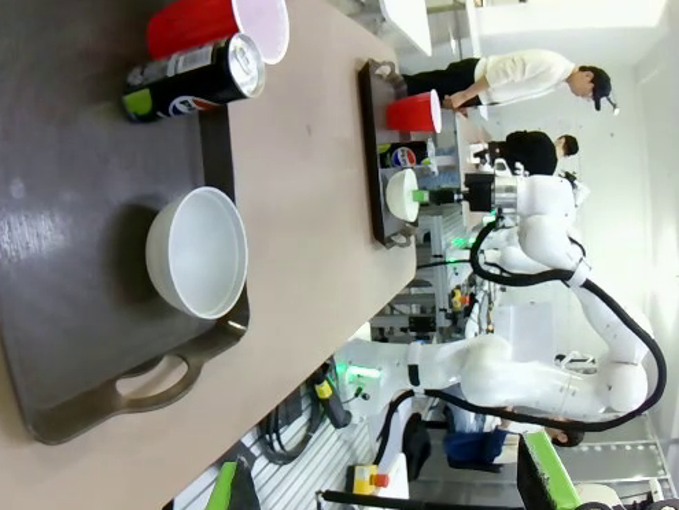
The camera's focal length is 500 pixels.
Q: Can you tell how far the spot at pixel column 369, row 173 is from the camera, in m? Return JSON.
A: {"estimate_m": 1.013}
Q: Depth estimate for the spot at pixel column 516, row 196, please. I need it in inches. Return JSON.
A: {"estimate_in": 38.5}
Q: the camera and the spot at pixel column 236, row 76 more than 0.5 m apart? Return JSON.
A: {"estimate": false}
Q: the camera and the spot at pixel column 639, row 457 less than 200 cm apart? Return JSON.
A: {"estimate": false}
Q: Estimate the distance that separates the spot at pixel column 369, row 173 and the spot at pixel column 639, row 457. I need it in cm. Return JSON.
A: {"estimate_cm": 436.5}
